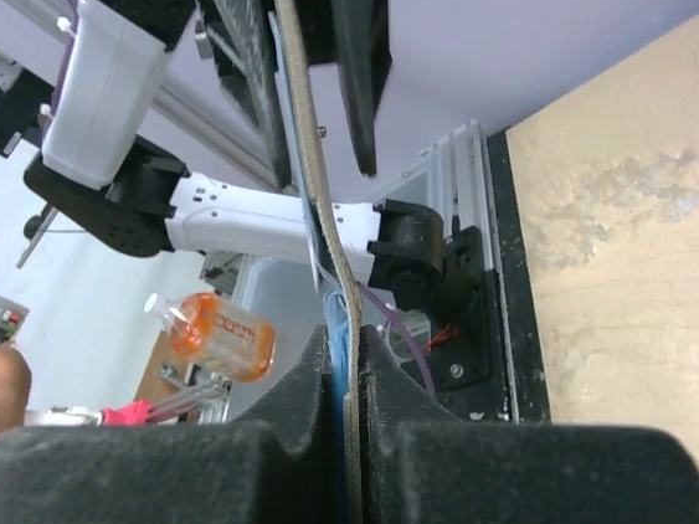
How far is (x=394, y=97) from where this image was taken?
688mm

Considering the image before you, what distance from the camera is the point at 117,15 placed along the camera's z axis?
286mm

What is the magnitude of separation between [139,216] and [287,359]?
37.9 centimetres

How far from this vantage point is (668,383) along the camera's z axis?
363 millimetres

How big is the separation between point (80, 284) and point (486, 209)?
2595 millimetres

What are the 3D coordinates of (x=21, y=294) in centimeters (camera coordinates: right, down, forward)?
(-165.0, 16.6, 242.3)

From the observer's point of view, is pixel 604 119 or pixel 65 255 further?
pixel 65 255

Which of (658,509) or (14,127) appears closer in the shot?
(658,509)

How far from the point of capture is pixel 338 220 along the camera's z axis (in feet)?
1.512

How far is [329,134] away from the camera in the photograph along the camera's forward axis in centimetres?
74.5

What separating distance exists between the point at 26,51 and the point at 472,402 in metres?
0.962

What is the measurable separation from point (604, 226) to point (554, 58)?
0.856 ft

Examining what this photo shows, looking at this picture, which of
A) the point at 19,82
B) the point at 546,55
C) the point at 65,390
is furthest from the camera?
the point at 65,390

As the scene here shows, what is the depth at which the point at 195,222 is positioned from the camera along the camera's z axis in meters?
0.445

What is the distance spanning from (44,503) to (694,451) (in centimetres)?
41.3

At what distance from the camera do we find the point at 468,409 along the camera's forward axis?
475 millimetres

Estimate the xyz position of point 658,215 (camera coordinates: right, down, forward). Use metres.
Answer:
(0.280, -0.042, 0.438)

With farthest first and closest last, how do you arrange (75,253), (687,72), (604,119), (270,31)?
(75,253) → (604,119) → (687,72) → (270,31)

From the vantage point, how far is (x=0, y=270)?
7.824ft

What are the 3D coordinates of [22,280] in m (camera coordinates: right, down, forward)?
(-1.655, 0.092, 2.441)

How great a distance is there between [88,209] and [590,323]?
45.5 centimetres

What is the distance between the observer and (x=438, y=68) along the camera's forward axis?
2.122ft
